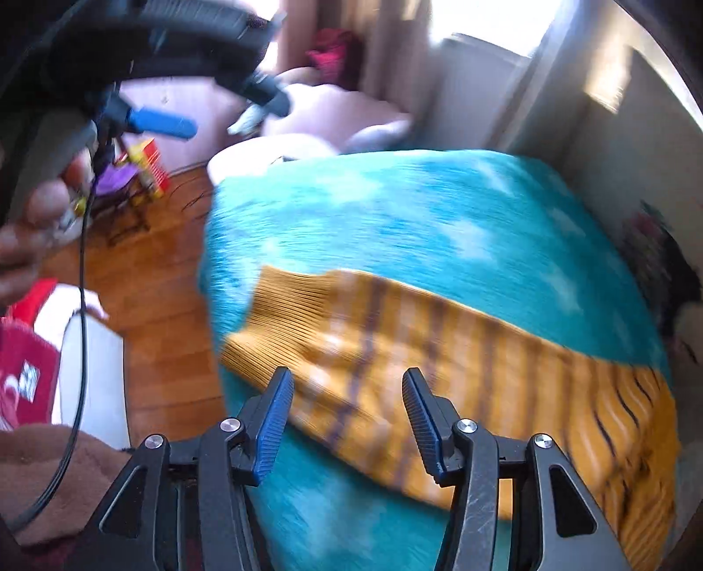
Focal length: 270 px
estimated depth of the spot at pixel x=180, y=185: 1277 mm
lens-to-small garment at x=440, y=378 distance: 130 mm
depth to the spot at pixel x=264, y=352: 124 mm
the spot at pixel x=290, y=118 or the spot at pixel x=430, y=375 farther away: the spot at pixel x=290, y=118
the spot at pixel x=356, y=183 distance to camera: 193 mm
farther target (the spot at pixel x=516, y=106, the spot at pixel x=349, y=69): the spot at pixel x=349, y=69
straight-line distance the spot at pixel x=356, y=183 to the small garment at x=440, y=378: 150 mm
